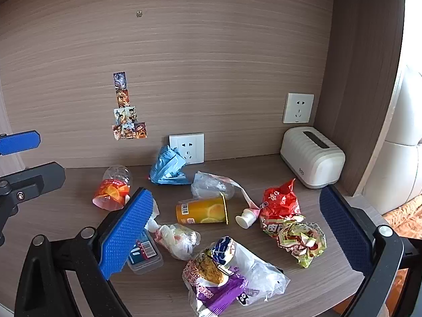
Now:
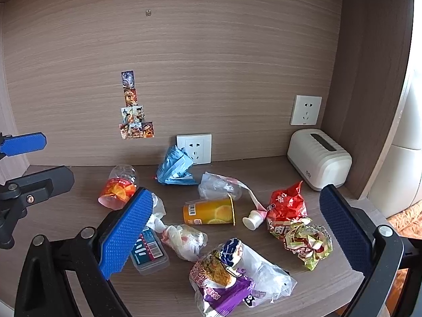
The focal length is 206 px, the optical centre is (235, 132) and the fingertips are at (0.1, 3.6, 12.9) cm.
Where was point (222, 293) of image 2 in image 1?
[214, 291]
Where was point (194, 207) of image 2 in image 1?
[187, 206]
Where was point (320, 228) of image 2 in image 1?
[313, 226]
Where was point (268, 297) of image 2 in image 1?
[262, 295]
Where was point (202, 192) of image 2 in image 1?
[195, 191]
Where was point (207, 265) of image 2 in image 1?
[199, 264]
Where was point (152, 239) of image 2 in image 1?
[145, 238]
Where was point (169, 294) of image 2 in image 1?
[163, 293]
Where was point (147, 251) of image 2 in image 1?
[140, 250]
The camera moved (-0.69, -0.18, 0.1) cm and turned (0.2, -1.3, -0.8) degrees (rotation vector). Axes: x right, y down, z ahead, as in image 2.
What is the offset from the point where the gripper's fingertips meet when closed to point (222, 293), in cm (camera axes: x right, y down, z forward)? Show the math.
Match in image 1: (214, 291)
Lens distortion: too large to triangulate
Depth by eye ≈ 19.0 cm
Right of the camera ≈ -1.6 cm
Down from the camera ≈ 19.1 cm
From the fingertips = (right, down, depth) - fingertips = (-1.6, 19.1, 19.0) - (0.1, 3.6, 12.9) = (-1.7, 15.5, 6.1) cm
Would the fingertips close on that exact spot? no
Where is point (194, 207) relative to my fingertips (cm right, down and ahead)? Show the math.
Match in image 1: (187, 206)
Lens distortion: small
With the camera's turn undone = (187, 206) rotated by (-0.2, 1.3, 0.8) degrees = (191, 206)
Shift in x = 191 - 194 = -3 px, too small to triangulate
Depth by eye ≈ 34.2 cm
Right of the camera ≈ -7.2 cm
Down from the camera ≈ 13.2 cm
From the fingertips = (right, down, depth) - fingertips = (-7.2, 13.2, 34.2) - (0.1, 3.6, 12.9) = (-7.3, 9.6, 21.3) cm
Would the fingertips close on that exact spot? no
